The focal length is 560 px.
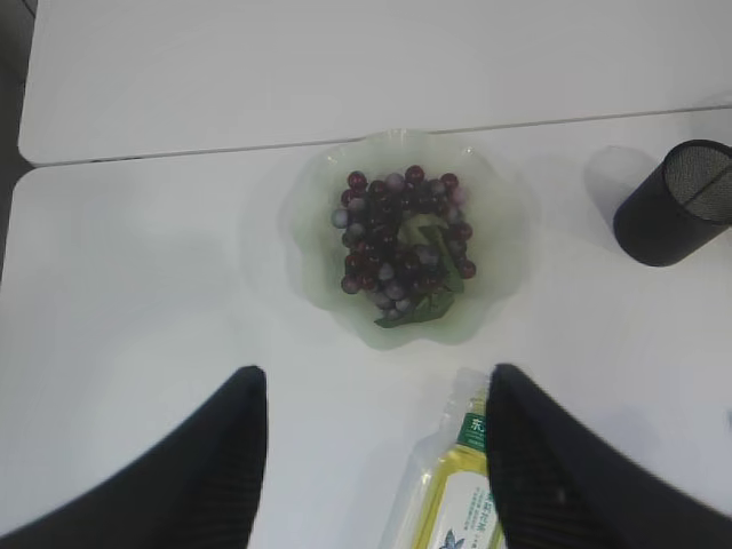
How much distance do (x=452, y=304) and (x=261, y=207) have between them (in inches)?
8.78

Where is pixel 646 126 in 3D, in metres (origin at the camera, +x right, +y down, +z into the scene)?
(0.308, -0.143, 0.625)

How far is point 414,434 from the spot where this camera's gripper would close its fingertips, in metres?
0.404

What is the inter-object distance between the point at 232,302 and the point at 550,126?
39.1 centimetres

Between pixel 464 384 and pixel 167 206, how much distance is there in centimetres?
34.9

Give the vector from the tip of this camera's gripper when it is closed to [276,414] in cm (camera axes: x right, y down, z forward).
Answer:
(-8.4, 11.1, 38.7)

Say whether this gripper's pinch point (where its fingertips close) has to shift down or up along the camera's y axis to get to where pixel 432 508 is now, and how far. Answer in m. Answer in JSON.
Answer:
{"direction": "down", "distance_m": 0.161}

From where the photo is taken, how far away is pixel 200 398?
513 mm

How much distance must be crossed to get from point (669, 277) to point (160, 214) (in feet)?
1.690

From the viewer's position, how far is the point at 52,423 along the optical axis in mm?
505

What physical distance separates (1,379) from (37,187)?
199 millimetres

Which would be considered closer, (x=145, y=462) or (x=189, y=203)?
(x=145, y=462)

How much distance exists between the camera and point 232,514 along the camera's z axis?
0.095 metres

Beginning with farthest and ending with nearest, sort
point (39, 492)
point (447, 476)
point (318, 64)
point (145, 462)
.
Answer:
point (318, 64) → point (39, 492) → point (447, 476) → point (145, 462)

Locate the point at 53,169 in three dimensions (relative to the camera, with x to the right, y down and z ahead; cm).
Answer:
(-33.2, -9.1, 60.1)

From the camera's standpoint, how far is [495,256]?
0.528 metres

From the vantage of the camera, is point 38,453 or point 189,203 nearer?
point 38,453

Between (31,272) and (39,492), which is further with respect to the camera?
(31,272)

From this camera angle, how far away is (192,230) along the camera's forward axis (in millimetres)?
576

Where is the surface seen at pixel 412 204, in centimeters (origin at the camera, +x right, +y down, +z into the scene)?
(4.3, -4.9, 53.7)

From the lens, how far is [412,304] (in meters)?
0.502

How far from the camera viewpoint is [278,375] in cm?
52.1

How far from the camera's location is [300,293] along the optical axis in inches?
21.67

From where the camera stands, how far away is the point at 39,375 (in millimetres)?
520

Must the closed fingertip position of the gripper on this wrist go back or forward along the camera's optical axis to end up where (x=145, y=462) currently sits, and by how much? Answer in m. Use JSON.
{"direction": "back", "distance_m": 0.039}

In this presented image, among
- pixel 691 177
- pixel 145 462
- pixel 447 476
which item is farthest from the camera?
pixel 691 177

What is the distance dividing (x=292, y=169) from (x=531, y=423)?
0.536m
